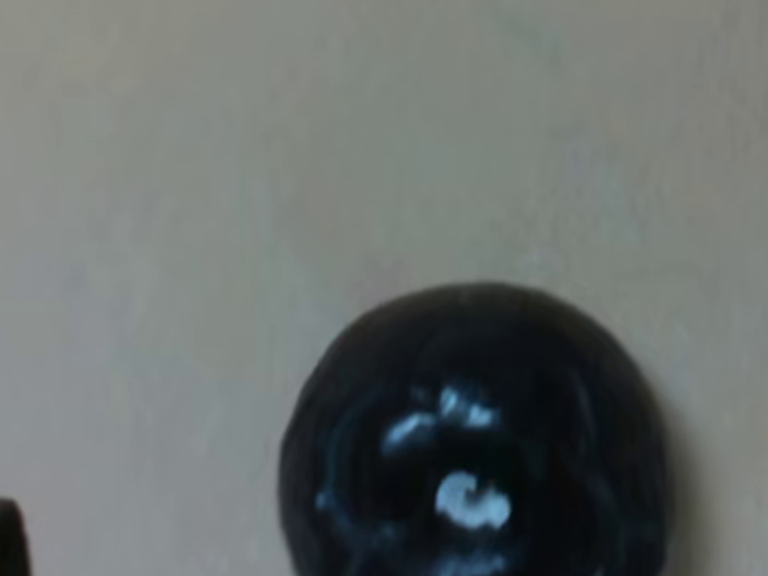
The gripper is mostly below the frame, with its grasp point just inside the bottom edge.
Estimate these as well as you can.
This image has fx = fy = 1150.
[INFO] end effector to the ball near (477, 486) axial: 30 mm
